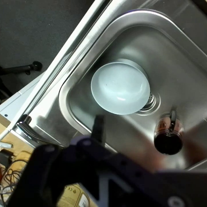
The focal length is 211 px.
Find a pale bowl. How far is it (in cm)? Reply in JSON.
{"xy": [120, 87], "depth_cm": 69.3}
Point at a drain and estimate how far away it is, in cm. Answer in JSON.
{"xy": [152, 101], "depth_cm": 70.0}
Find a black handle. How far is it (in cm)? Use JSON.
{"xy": [173, 119], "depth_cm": 67.4}
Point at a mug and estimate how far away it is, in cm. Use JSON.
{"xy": [168, 135], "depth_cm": 63.4}
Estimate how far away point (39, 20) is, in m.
1.29
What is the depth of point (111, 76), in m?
0.68
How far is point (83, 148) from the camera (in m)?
0.11
